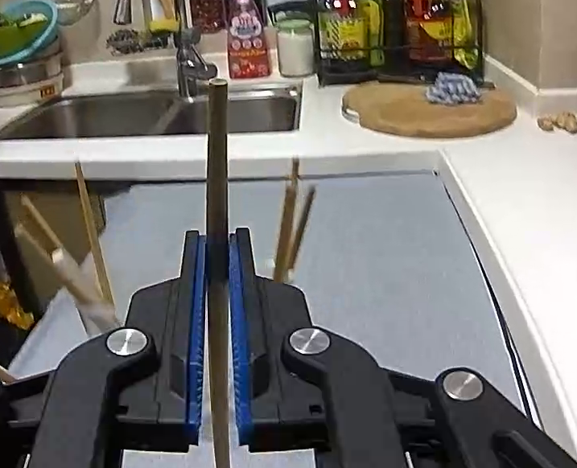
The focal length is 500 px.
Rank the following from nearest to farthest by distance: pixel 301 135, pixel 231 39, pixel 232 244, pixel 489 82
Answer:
pixel 232 244 < pixel 301 135 < pixel 489 82 < pixel 231 39

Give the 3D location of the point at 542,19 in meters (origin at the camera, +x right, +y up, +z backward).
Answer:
(0.466, 0.345, -0.732)

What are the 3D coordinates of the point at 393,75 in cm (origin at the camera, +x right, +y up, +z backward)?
(24.0, 33.8, -103.6)

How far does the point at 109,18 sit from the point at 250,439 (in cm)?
137.6

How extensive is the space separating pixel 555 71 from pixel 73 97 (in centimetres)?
118.0

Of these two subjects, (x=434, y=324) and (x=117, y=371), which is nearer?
(x=117, y=371)

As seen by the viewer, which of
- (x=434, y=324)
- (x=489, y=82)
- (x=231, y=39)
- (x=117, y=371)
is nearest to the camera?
(x=117, y=371)

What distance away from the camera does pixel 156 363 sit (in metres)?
0.082

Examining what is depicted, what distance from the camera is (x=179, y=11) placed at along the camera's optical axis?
3.480 feet

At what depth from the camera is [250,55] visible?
118.4cm

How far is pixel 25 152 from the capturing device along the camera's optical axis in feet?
2.773

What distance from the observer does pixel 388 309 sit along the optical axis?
1.707ft

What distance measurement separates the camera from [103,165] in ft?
2.623

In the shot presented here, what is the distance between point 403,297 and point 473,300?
0.258ft

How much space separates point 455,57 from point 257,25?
0.499 metres

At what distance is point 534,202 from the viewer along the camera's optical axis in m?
0.590

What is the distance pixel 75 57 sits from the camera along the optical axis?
1.262m

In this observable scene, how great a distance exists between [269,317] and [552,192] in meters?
0.630

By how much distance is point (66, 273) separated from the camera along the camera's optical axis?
0.306 meters

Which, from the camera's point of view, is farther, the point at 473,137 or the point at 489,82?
the point at 489,82

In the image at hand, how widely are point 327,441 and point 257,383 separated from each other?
0.050ft

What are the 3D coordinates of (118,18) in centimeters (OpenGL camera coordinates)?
(-34.3, 43.3, -89.3)

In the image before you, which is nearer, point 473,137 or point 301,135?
point 473,137
